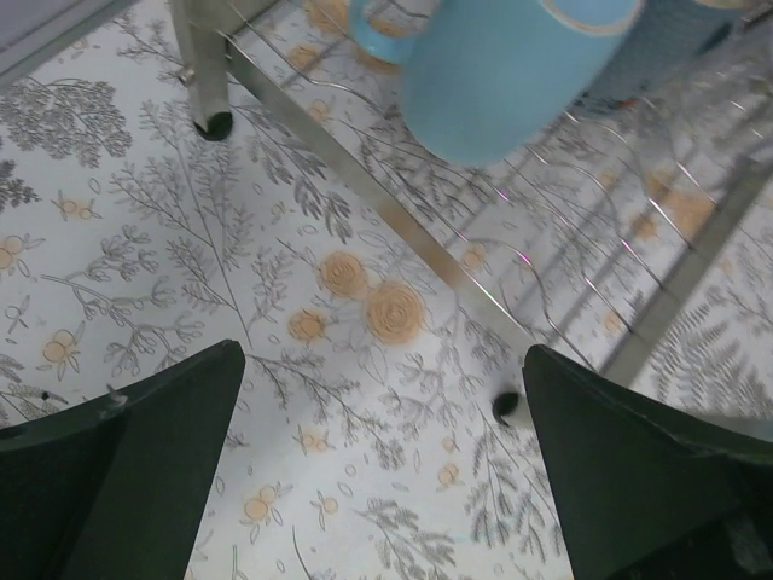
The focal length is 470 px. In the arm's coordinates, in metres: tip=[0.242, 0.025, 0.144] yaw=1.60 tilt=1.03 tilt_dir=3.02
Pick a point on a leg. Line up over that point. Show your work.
Leg: at (205, 83)
Going straight down, the gripper lands at: (323, 357)
Gap right in the image ≈ -0.068 m
Gap up in the image ≈ 0.132 m
Image right, in the arm's axes = (cos(yaw), sin(yaw)) = (cos(1.60), sin(1.60)) = (-0.029, 1.000)
Image up, in the arm's axes = (-sin(yaw), cos(yaw)) = (-1.000, -0.029)
Move = gap right * image right + gap up * image up = -0.068 * (-0.029, 1.000) + 0.132 * (-1.000, -0.029) = (-0.130, -0.072) m
Goal = tip + move = (0.242, 0.025) + (-0.130, -0.072) = (0.112, -0.047) m
Distance to move = sqrt((-0.130)^2 + (-0.072)^2) = 0.149 m
Lined up already (within 0.02 m)? 0.149 >= 0.02, so no
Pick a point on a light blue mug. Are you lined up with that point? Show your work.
Light blue mug: at (492, 69)
Going straight down, the gripper lands at: (323, 357)
Gap right in the image ≈ 0.052 m
Gap up in the image ≈ 0.118 m
Image right, in the arm's axes = (cos(yaw), sin(yaw)) = (cos(1.60), sin(1.60)) = (-0.029, 1.000)
Image up, in the arm's axes = (-sin(yaw), cos(yaw)) = (-1.000, -0.029)
Move = gap right * image right + gap up * image up = 0.052 * (-0.029, 1.000) + 0.118 * (-1.000, -0.029) = (-0.120, 0.049) m
Goal = tip + move = (0.242, 0.025) + (-0.120, 0.049) = (0.122, 0.074) m
Distance to move = sqrt((-0.120)^2 + 0.049^2) = 0.130 m
Lined up (within 0.02 m)? 0.130 >= 0.02, so no
